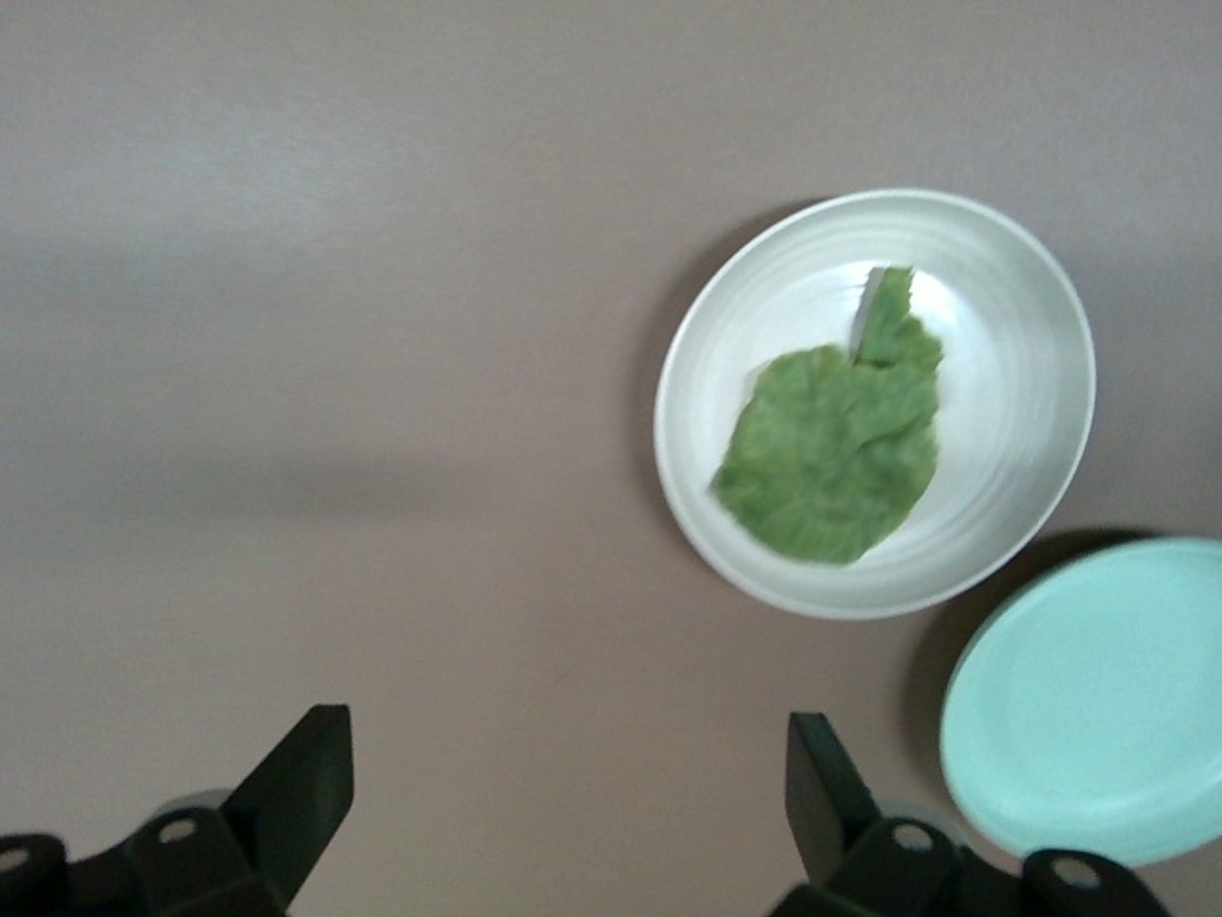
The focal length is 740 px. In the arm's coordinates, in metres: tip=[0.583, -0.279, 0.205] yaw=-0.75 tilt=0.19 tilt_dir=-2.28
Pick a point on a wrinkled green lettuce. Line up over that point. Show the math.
Wrinkled green lettuce: pixel (829, 463)
Where the gripper would land: (591, 479)
Offset right in the image: about 0.112 m
Offset up in the image: about 0.009 m
Image right, in the arm's axes = (cos(yaw), sin(yaw)) = (cos(-0.75), sin(-0.75)) = (0.732, -0.682)
Image up, in the arm's axes = (-sin(yaw), cos(yaw)) = (0.682, 0.732)
Move = offset right * image right + offset up * image up = 0.112 * (0.732, -0.682) + 0.009 * (0.682, 0.732) = (0.088, -0.070) m
Target = tip + move = (0.583, -0.279) + (0.088, -0.070) = (0.671, -0.349) m
Distance to move = sqrt(0.088^2 + (-0.070)^2) = 0.112 m
Lined up to begin with (within 0.02 m)? 0.112 >= 0.02, so no
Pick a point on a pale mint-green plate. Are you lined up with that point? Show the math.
Pale mint-green plate: pixel (1083, 698)
Where the gripper would land: (591, 479)
Offset right in the image: about 0.261 m
Offset up in the image: about -0.130 m
Image right, in the arm's axes = (cos(yaw), sin(yaw)) = (cos(-0.75), sin(-0.75)) = (0.732, -0.682)
Image up, in the arm's axes = (-sin(yaw), cos(yaw)) = (0.682, 0.732)
Move = offset right * image right + offset up * image up = 0.261 * (0.732, -0.682) + (-0.130) * (0.682, 0.732) = (0.102, -0.273) m
Target = tip + move = (0.583, -0.279) + (0.102, -0.273) = (0.685, -0.552) m
Distance to move = sqrt(0.102^2 + (-0.273)^2) = 0.291 m
Lined up (within 0.02 m)? 0.291 >= 0.02, so no
